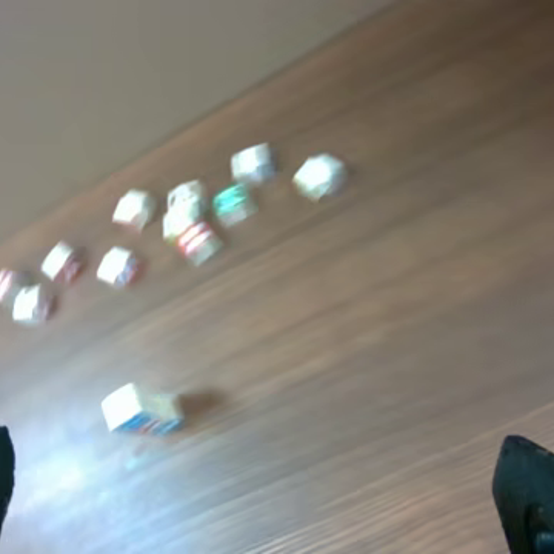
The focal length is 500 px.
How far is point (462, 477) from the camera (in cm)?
43.6
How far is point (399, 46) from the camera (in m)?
0.631
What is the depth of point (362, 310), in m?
0.522
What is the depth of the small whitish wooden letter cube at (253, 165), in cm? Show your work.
True size ≈ 5.1 cm
Endpoints: (231, 170), (272, 161)
Apparent size = √((272 − 231)² + (170 − 161)²) = 42 px
Depth = focal length × true size / apparent size = 500 × 5.1 / 42 = 60.7 cm
